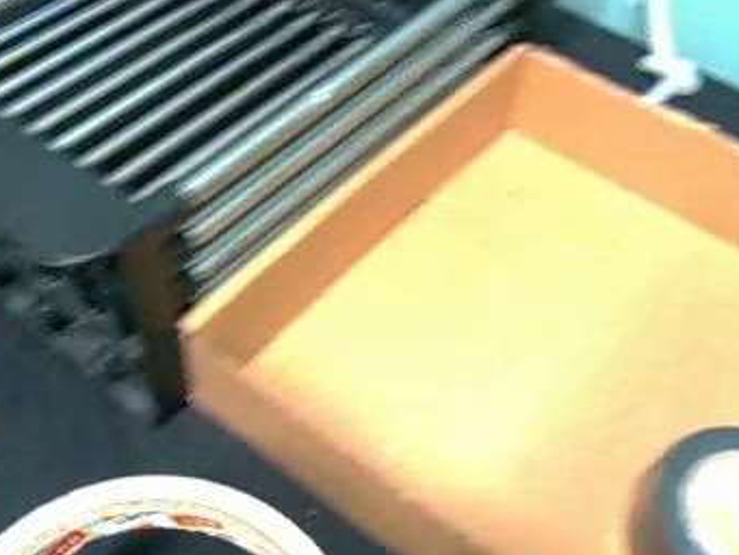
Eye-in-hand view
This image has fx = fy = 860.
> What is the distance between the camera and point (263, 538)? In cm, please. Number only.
18.5
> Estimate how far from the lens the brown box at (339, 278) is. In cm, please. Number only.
32.2
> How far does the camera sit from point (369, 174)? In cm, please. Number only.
30.5
